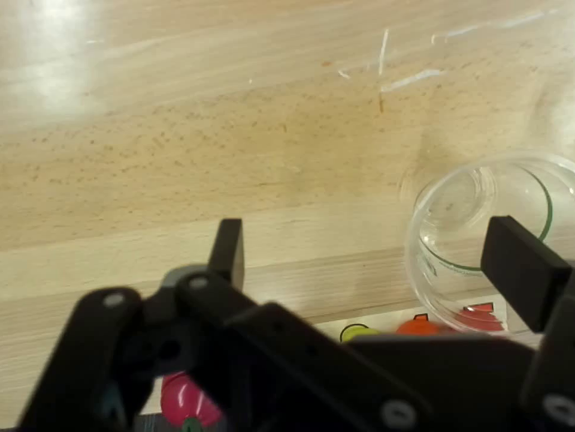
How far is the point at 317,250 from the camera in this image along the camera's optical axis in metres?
0.340

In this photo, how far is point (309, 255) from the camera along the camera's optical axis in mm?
342

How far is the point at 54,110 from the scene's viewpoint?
1.110 feet

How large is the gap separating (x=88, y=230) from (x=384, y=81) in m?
0.259

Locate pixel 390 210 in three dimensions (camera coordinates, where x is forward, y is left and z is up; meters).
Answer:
(0.325, -0.077, 0.004)

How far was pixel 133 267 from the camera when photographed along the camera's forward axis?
365 mm

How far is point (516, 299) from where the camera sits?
0.139 meters

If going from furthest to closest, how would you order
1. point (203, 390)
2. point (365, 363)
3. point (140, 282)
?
point (140, 282) → point (203, 390) → point (365, 363)

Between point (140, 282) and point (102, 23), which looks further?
point (140, 282)

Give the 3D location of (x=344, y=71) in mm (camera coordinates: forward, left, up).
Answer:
(306, -40, 101)

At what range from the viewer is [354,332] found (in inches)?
13.89

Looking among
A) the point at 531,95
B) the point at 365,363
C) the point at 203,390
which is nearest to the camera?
the point at 365,363

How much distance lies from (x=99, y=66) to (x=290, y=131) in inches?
5.82

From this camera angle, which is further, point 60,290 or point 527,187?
point 60,290

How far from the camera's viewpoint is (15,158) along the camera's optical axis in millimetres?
353

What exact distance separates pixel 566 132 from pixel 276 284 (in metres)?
0.235

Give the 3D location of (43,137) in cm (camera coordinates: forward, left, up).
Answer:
(34.5, 18.9, 6.1)

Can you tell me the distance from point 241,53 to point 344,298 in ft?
0.655

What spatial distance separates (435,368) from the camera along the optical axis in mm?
85

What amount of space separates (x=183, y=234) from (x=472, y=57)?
24.7cm

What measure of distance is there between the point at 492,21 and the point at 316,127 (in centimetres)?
13.4

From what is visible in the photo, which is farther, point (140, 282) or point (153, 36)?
point (140, 282)

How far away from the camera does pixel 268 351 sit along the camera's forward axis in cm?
8.2
